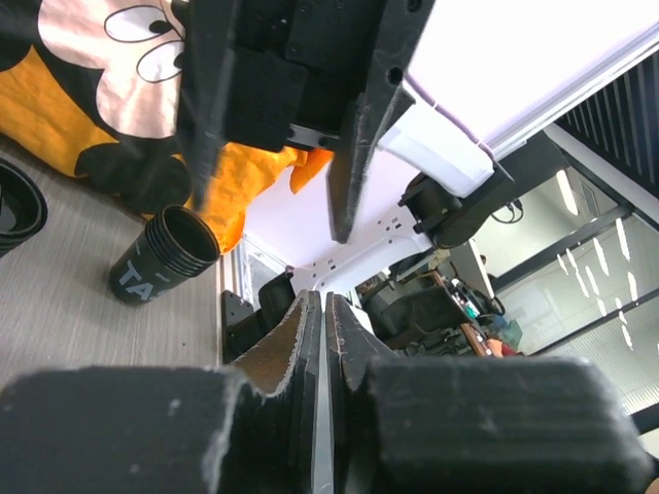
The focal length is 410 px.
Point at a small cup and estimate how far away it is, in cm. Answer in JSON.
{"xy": [177, 247], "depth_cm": 45.2}
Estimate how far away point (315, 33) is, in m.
0.198
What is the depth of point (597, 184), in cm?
386.5
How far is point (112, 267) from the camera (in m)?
0.502
